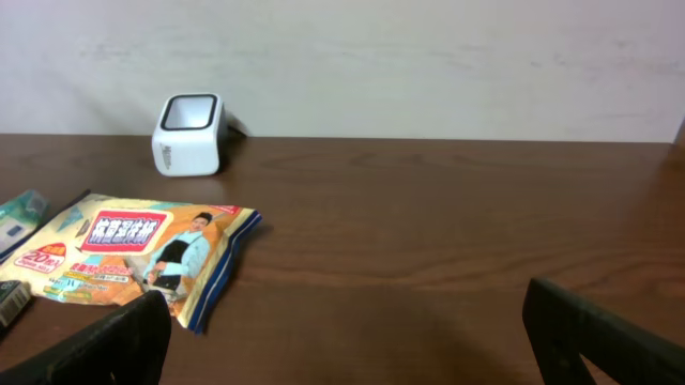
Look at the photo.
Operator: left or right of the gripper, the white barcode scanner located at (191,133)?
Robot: I'm going with left.
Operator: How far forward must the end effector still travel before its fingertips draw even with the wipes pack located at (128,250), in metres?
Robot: Around 0.181 metres to go.
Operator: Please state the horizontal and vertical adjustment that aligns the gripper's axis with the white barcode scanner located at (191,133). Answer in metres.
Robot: It's 0.204 metres left and 0.052 metres down in the gripper's frame.
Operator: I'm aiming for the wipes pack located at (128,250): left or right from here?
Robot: From what I can see, left.
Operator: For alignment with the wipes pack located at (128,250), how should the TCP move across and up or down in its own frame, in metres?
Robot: The in-plane displacement from the gripper axis to the wipes pack located at (128,250) amounts to 0.186 metres left and 0.102 metres down.
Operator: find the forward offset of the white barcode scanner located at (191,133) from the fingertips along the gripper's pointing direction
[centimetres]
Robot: Estimated 38.6 centimetres.
